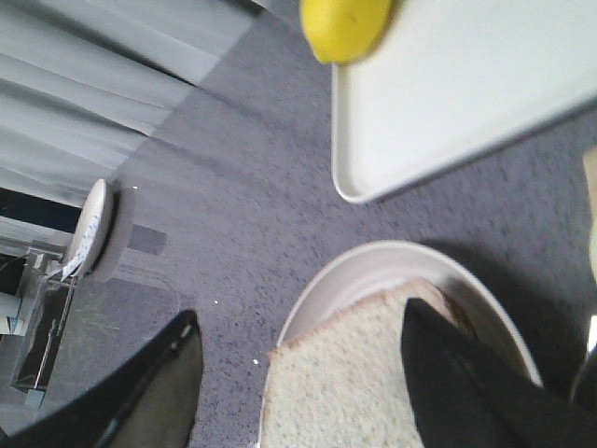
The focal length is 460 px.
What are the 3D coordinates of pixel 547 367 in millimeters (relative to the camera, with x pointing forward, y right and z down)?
(199, 108, 66)

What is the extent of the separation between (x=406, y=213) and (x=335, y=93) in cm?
13.2

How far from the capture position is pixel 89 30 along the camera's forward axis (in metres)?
0.661

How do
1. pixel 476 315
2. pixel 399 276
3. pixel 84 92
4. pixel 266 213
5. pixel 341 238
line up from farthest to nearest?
pixel 84 92
pixel 266 213
pixel 341 238
pixel 399 276
pixel 476 315

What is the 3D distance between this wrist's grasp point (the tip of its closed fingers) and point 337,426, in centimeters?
12.3

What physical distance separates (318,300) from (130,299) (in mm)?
490

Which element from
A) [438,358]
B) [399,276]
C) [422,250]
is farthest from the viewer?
[399,276]

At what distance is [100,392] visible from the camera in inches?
3.04

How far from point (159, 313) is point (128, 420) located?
55.4 cm

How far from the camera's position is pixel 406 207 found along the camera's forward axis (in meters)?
0.295

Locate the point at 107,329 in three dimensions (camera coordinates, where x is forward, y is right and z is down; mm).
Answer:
(762, -310, 190)

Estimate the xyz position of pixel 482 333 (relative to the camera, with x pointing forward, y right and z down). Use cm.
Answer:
(21.1, 8.5, 5.5)

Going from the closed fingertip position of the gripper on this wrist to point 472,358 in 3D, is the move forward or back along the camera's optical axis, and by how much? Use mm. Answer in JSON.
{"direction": "back", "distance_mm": 33}

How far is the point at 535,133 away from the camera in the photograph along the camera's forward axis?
23.7 centimetres

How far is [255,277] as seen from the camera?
0.423m

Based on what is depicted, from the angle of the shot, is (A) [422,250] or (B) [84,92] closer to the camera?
(A) [422,250]

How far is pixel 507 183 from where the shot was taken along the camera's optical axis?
24.1cm

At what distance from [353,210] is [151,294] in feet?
1.321

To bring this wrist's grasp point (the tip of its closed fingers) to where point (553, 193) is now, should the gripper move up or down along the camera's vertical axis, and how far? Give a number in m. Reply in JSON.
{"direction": "up", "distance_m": 0.041}

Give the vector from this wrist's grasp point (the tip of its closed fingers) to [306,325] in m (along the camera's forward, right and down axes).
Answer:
(0.199, 0.004, 0.045)

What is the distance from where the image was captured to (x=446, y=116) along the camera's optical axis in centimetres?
28.7

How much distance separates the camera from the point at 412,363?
4.12 inches

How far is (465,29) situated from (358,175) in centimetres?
11.7

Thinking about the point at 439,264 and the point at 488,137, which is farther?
the point at 488,137

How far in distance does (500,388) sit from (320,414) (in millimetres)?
174

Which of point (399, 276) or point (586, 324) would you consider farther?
point (399, 276)

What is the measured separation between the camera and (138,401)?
0.074m
